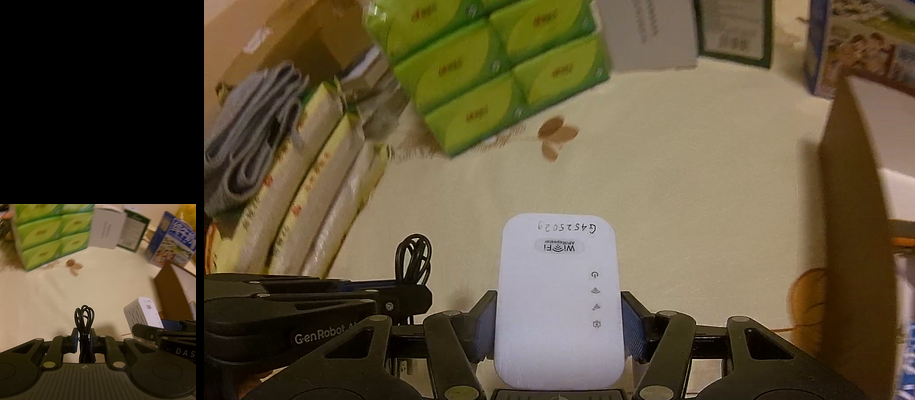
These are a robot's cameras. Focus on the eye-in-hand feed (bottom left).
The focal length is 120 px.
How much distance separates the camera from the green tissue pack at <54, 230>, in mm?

The depth of the green tissue pack at <54, 230> is 293 millimeters.

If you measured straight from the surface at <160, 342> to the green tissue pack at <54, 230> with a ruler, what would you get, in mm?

As the crow flies, the surface at <160, 342> to the green tissue pack at <54, 230> is 368 millimeters.

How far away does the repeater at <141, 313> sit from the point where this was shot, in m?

The z-distance from the camera to the repeater at <141, 313> is 0.168 meters.

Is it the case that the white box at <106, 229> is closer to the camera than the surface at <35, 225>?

No

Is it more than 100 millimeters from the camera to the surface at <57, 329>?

Yes

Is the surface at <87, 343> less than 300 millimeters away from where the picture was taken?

Yes

